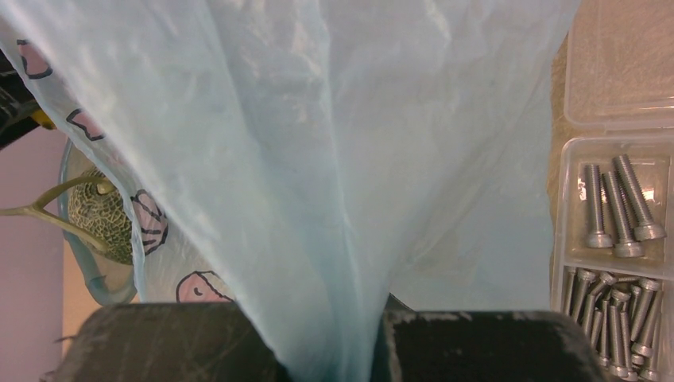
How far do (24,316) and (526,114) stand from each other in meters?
0.878

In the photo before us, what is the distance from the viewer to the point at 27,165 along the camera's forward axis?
26.42 inches

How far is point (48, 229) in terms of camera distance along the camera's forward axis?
685 mm

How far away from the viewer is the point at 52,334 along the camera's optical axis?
2.197 feet

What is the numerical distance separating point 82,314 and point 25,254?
189mm

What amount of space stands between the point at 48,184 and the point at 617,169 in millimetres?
906

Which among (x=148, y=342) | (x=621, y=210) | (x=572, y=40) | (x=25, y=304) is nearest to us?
(x=148, y=342)

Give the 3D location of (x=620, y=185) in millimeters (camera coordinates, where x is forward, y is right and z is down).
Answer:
(193, 157, -6)

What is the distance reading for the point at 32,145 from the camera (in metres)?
0.680

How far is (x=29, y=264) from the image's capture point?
2.152 feet

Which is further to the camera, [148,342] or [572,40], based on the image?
[572,40]

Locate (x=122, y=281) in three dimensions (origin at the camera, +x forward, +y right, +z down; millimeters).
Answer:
(368, -239, 92)

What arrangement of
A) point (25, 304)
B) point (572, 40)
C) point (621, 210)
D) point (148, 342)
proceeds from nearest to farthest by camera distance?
1. point (148, 342)
2. point (621, 210)
3. point (572, 40)
4. point (25, 304)

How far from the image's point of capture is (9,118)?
220 millimetres

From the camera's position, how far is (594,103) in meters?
0.204

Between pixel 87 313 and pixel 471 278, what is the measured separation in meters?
0.651

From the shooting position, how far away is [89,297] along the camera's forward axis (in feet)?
1.911

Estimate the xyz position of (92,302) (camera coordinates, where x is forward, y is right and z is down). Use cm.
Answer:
(57.3, -42.2, 17.8)

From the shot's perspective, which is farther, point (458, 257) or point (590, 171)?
point (458, 257)

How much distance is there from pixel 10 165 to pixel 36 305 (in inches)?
10.73

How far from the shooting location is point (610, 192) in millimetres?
194

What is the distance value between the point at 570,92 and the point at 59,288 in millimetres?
893
